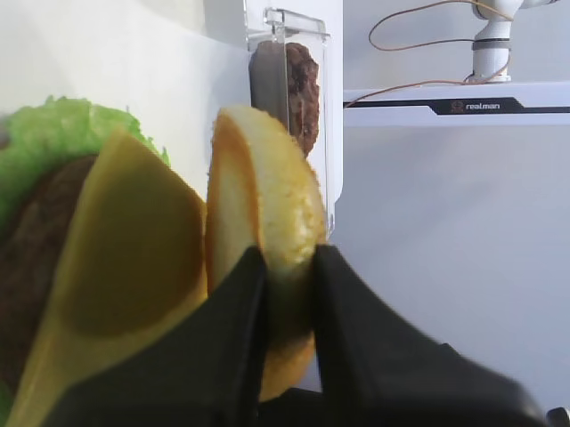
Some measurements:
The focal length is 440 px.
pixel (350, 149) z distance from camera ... 70.8 in
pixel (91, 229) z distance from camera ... 4.7 in
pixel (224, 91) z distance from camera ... 11.5 in
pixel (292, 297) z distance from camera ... 4.2 in
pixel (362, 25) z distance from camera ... 60.2 in
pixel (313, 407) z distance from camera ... 18.6 in
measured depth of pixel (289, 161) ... 4.8 in
